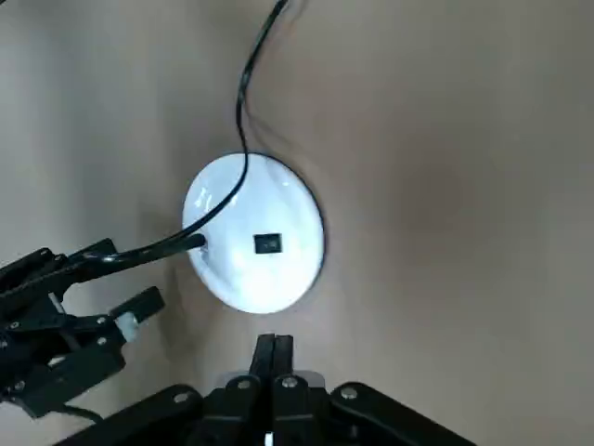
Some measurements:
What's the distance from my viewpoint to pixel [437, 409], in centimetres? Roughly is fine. 27 cm
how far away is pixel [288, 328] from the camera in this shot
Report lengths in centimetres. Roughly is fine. 32 cm
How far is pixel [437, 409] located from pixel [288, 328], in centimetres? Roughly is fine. 13 cm
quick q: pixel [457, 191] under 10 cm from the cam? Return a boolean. false
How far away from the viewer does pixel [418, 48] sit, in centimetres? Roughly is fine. 23 cm
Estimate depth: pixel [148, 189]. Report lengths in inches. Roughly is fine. 14 in
